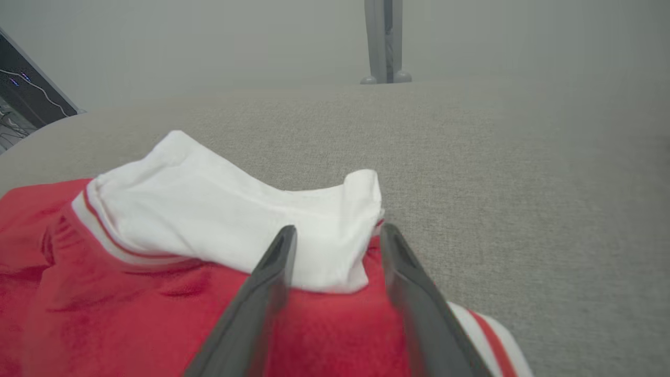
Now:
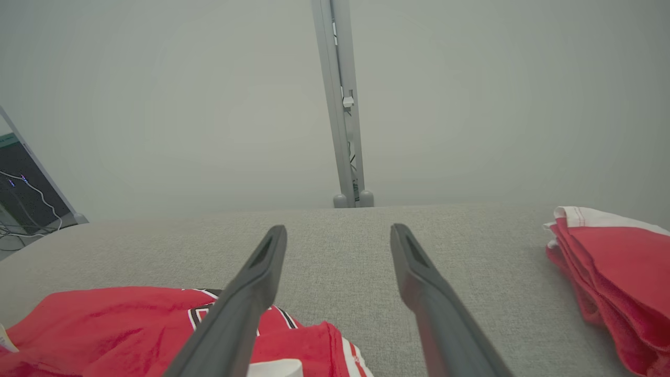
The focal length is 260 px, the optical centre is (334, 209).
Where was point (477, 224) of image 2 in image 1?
[581, 101]
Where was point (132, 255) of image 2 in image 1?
[113, 144]
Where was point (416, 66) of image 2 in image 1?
out of view
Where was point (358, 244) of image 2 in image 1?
[398, 126]
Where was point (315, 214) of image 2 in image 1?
[337, 90]
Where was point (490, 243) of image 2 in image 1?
[604, 127]
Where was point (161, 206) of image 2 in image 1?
[162, 96]
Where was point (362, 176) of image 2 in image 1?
[399, 50]
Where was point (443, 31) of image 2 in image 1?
out of view
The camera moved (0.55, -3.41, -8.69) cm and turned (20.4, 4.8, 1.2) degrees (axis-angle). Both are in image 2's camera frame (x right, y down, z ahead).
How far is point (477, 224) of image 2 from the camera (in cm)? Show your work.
Same point in image 1: (581, 101)
Lens distortion: too large to triangulate
Depth ≈ 34.1 cm
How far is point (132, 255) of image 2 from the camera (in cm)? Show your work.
Same point in image 1: (113, 144)
Lens distortion: small
Corrected for the turn = (113, 144) rotated by (-20.4, -4.8, -1.2) degrees = (78, 242)
Shift in x = 78 - 132 = -54 px
Pixels from centre = 78 - 334 = -256 px
Depth = (focal length * move right - pixels from centre * move ahead) / shift = (260 * 0.55 - (-256) * (-8.69)) / (-54) = (143 - 2224.64) / (-54) = -2081.64 / (-54) = 38.5 cm
